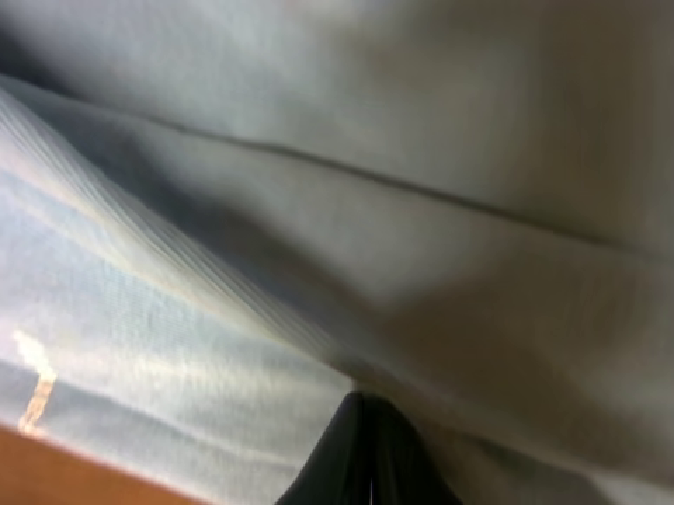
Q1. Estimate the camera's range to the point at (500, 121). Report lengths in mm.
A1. 70 mm

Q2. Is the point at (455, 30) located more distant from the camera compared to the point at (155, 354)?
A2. no

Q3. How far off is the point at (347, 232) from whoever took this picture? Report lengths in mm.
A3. 84 mm

